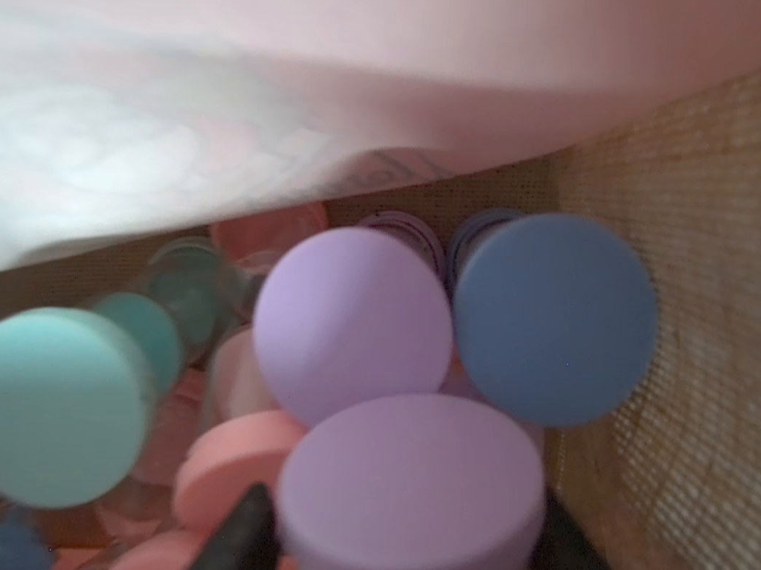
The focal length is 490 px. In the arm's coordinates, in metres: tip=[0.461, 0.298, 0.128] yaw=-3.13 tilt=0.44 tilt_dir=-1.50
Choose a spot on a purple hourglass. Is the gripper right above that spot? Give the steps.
Purple hourglass: pixel (409, 485)
Going straight down, the gripper lands at: (412, 506)
Error right in the image ≈ 0.000 m
Error up in the image ≈ 0.012 m
Image right, in the arm's axes = (cos(yaw), sin(yaw)) = (cos(-3.13), sin(-3.13)) = (-1.000, -0.012)
Image up, in the arm's axes = (-sin(yaw), cos(yaw)) = (0.012, -1.000)
Move = error right * image right + error up * image up = 0.000 * (-1.000, -0.012) + 0.012 * (0.012, -1.000) = (0.000, -0.012) m
New position = tip + move = (0.461, 0.298) + (0.000, -0.012) = (0.461, 0.286) m
Distance to move = sqrt(0.000^2 + (-0.012)^2) = 0.012 m
Lined up (within 0.02 m)? 0.012 < 0.02, so yes
